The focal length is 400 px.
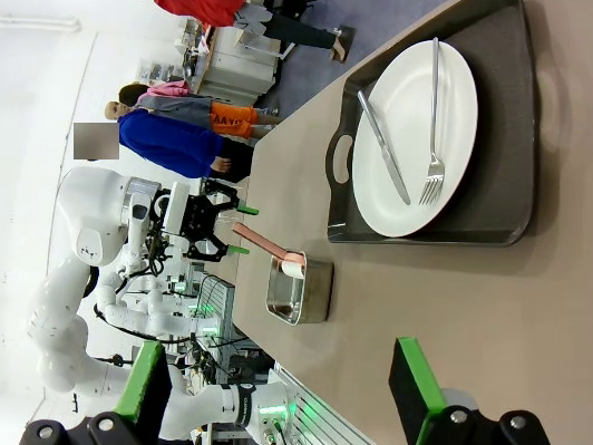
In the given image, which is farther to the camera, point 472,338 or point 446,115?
point 446,115

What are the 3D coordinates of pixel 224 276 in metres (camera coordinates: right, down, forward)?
(-0.420, 0.311, 2.327)

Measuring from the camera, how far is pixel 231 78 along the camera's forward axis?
3.956 meters

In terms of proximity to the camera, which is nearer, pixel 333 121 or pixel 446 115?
pixel 446 115

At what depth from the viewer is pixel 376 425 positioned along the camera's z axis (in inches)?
19.09

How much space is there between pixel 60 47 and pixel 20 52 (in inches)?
20.78

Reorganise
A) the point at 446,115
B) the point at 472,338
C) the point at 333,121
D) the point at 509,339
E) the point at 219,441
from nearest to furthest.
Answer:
1. the point at 509,339
2. the point at 472,338
3. the point at 446,115
4. the point at 333,121
5. the point at 219,441

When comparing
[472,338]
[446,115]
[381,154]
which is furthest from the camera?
[381,154]

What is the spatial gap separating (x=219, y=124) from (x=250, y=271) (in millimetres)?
2242

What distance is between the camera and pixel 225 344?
6.896 ft

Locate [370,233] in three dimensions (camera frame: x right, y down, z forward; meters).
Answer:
(0.107, 0.016, 0.580)

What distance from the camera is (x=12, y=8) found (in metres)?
3.505

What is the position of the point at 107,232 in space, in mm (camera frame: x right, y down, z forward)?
(-317, 14, 631)

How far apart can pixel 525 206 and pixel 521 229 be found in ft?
0.085

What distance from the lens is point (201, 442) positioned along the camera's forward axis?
2138mm

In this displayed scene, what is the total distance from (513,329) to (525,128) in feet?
0.627

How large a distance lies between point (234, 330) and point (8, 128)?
12.437 feet

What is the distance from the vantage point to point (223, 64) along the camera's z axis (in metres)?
3.767

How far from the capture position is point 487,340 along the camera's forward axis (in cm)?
35.3

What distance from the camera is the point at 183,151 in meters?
2.591

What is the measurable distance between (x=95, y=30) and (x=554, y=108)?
523.8cm

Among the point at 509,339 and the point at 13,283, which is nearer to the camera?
the point at 509,339

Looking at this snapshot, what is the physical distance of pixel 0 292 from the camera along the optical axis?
3.721 meters
